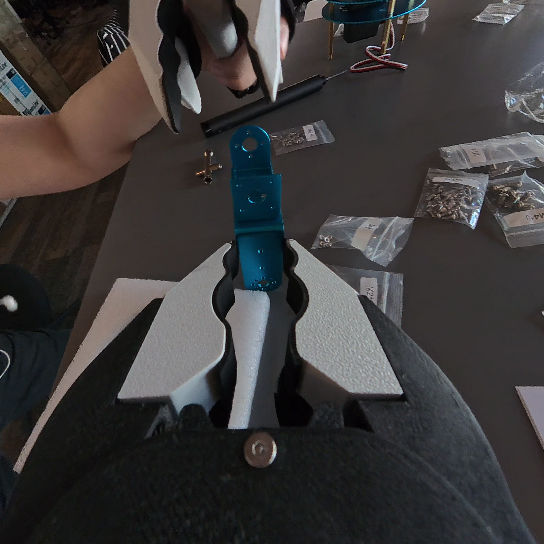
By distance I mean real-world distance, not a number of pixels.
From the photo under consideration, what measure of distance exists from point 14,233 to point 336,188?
2.771m

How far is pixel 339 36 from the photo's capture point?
396 millimetres

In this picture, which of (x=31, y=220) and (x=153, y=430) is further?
(x=31, y=220)

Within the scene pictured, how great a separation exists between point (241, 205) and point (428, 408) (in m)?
0.111

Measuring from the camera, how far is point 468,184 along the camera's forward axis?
20.2 centimetres

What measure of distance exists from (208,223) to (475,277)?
199mm

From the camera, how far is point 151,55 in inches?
5.25

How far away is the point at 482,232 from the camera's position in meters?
0.186

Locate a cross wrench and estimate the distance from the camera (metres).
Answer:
(208, 169), 0.256 metres

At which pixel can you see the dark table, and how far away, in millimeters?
[393, 122], 266 millimeters

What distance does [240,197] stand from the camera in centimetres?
13.3

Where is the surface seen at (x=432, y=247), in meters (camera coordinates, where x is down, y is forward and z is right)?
(-0.018, 0.185, 0.110)

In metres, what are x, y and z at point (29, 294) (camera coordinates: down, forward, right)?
(0.092, 1.078, -1.018)

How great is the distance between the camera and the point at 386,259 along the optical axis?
17.0 centimetres

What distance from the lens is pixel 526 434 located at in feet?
0.419

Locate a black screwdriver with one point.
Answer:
(266, 105)

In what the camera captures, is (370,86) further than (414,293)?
Yes

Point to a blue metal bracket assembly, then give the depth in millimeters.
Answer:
(256, 203), 134 millimeters

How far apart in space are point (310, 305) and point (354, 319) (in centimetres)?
1.5

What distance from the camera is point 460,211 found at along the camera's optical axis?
0.636 ft

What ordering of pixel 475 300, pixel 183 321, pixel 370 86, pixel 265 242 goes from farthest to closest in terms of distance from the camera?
pixel 370 86 → pixel 475 300 → pixel 265 242 → pixel 183 321
